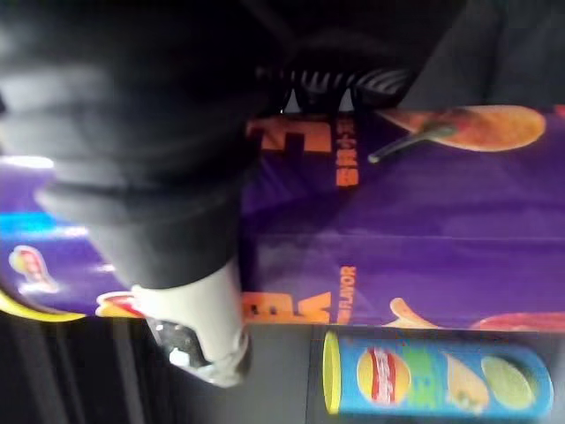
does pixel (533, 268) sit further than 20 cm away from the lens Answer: No
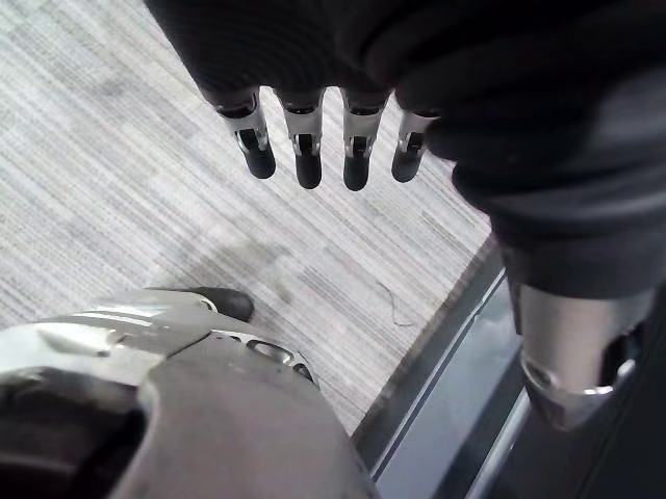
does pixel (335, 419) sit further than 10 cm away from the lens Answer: Yes
